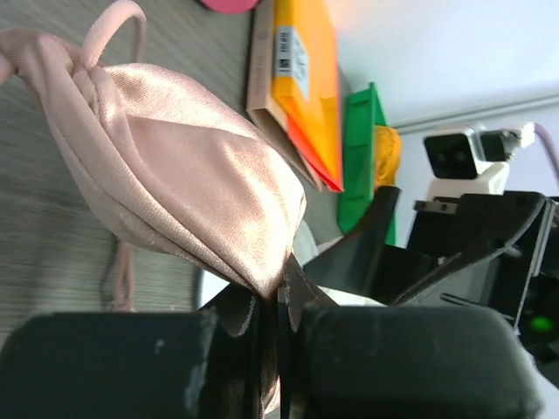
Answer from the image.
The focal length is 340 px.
Let me know the depth of point (5,283). [mm] Reply in plain English.
Answer: It's about 158 millimeters away.
Tell me the distance from the camera to point (282,200). [mm] Reply in plain English.
Answer: About 121 millimeters from the camera.
Could you work out the distance between point (416,100) and point (139,182), in mm? Reply in plain English.
Answer: Estimated: 898 millimeters.
camera to point (409,74) distance pls
[mm] Reply in plain English.
Answer: That's 775 millimeters.
Point (36,45) is how far from the camera, in mm? Reply in plain English.
Answer: Roughly 97 millimeters.
How far back from point (198,214) is point (416,100) along the optical axis, in mm? Reply in plain English.
Answer: Approximately 762 millimeters.
